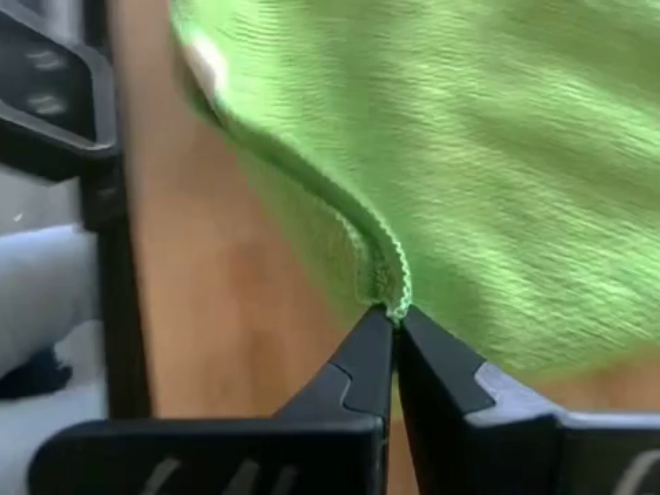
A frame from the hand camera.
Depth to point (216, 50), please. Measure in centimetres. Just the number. 15.4
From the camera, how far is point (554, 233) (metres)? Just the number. 0.112
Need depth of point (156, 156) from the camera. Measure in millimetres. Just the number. 168
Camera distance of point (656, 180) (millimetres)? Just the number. 107
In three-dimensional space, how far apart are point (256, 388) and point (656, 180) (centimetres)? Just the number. 12.3
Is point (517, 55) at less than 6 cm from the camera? No.
